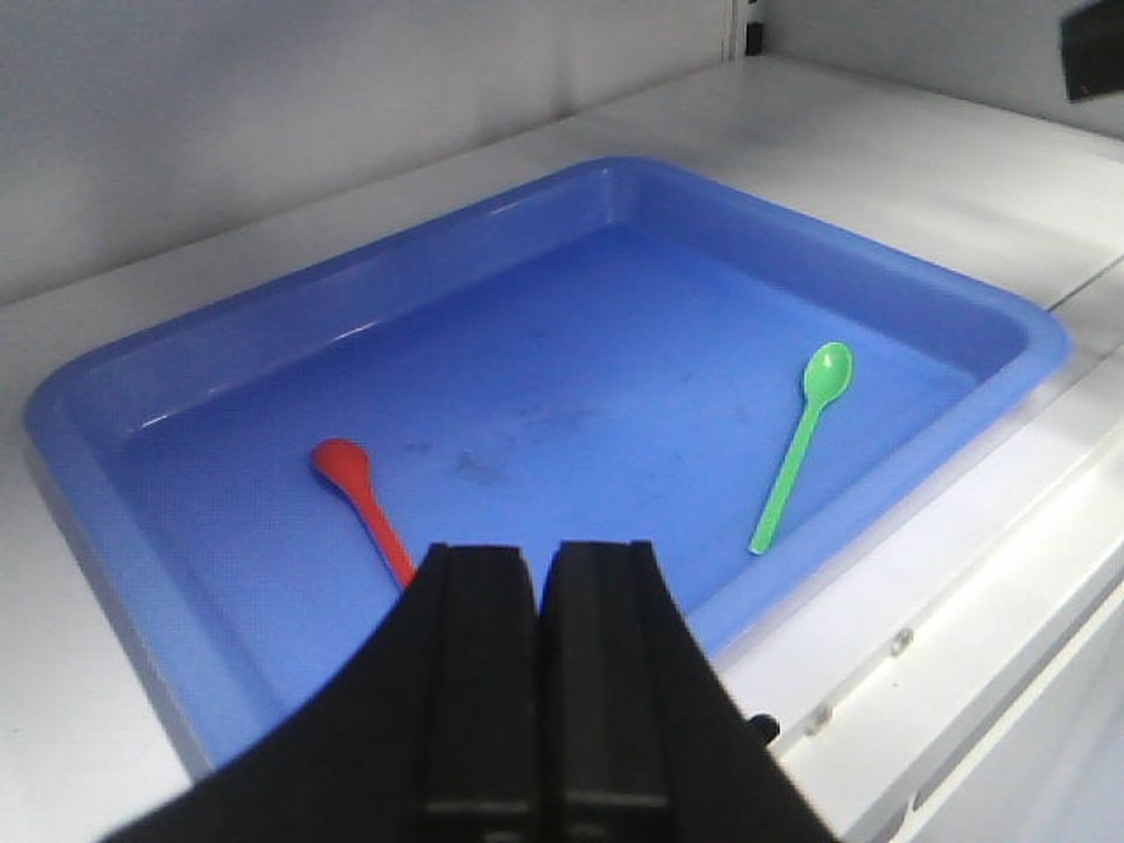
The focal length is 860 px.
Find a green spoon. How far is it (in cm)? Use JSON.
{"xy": [829, 369], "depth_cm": 34.9}
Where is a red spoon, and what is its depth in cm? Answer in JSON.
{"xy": [341, 461], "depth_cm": 31.9}
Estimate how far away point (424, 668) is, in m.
0.087
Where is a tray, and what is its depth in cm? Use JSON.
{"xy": [568, 359], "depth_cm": 37.9}
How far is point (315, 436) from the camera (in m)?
0.344
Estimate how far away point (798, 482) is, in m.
0.312
